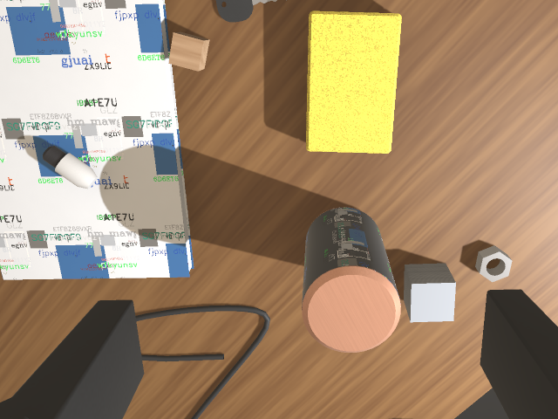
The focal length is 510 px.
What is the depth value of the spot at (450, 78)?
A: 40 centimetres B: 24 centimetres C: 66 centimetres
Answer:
A
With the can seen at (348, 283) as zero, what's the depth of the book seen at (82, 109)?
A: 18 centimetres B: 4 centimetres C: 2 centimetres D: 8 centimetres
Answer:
D
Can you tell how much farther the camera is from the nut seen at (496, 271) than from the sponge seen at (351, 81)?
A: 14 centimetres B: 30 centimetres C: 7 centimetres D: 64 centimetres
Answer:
C
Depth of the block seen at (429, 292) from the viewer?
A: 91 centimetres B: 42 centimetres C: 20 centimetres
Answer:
B
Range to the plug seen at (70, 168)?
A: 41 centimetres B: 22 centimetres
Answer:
A
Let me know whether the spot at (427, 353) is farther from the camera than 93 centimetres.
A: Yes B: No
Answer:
B
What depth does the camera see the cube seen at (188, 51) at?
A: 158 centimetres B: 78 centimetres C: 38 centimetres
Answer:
C
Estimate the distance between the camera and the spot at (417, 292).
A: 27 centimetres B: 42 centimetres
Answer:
B
